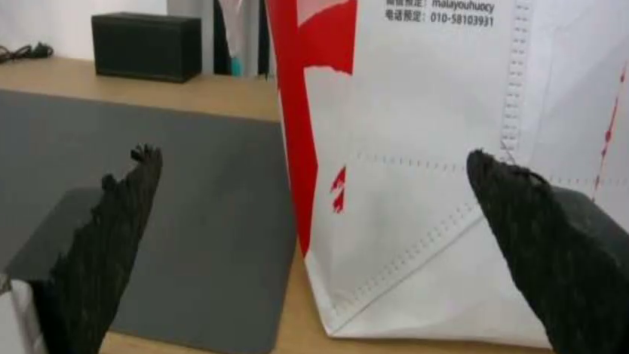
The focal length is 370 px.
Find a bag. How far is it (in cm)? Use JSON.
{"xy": [449, 22], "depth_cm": 19.7}
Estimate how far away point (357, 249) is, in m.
0.233
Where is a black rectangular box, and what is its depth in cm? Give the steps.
Position in the image: (145, 46)
Edges: (93, 42), (201, 51)
Apparent size = sqrt((201 - 93)^2 + (51 - 42)^2) = 108 px
Real size ≈ 22.5 cm
Depth = focal length * real size / apparent size = 370 * 22.5 / 108 = 77.1 cm
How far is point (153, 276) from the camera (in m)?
0.293
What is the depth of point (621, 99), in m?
0.199
